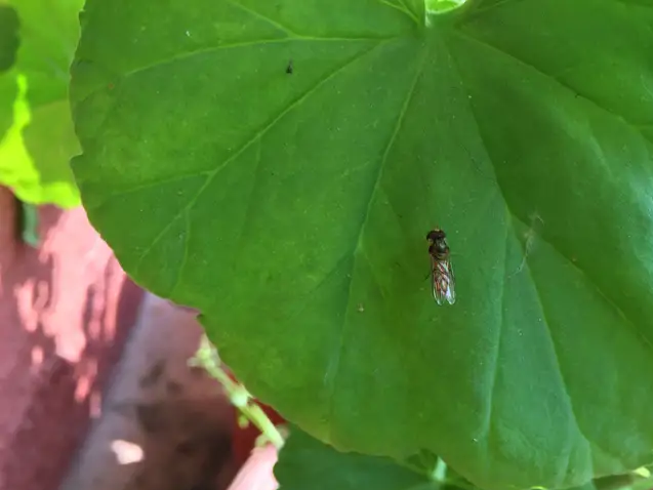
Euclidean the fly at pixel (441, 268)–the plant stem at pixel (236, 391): 8.6 cm
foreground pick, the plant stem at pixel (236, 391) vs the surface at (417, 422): the surface at (417, 422)
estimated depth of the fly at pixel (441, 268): 16.1 cm
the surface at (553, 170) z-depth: 16.7 cm
